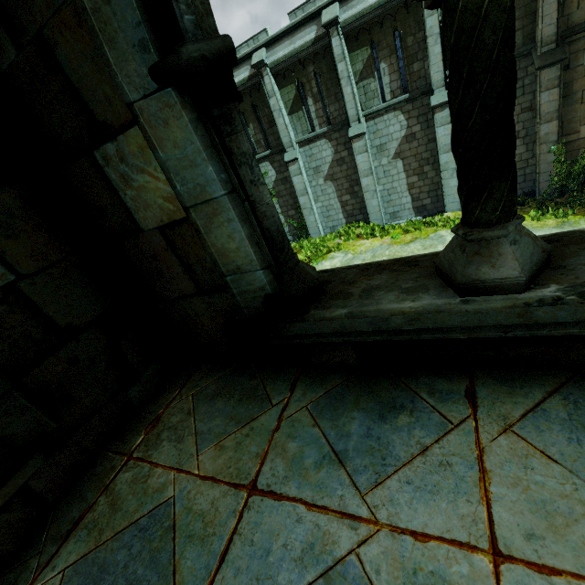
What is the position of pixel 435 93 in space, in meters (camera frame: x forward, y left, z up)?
(12.63, -6.18, 8.59)

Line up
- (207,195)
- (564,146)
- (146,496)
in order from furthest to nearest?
(564,146)
(146,496)
(207,195)

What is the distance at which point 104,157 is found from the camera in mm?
1401

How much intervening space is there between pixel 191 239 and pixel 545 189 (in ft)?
54.7

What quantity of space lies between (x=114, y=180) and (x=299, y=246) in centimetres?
1582

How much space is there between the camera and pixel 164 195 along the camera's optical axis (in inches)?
55.4

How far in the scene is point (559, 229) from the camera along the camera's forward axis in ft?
34.9

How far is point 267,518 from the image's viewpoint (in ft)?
3.72

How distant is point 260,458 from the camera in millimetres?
1361

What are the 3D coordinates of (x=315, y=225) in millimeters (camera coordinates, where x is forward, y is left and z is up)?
(17547, -1398, 4030)

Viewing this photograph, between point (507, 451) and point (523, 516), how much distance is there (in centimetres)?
20

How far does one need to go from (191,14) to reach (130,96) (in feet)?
1.25

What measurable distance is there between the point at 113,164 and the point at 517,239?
69.6 inches

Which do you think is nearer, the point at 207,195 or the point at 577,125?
the point at 207,195

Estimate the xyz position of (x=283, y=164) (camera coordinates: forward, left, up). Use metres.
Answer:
(16.97, 0.50, 7.45)

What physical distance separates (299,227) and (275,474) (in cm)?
1778

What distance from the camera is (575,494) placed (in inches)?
34.7

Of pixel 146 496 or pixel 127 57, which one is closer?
pixel 127 57

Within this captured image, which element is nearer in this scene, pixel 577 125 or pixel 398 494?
pixel 398 494

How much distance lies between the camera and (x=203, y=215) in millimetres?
1384

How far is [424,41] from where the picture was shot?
12141mm

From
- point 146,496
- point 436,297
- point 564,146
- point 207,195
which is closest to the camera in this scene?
point 436,297

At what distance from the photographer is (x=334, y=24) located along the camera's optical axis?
1241 centimetres
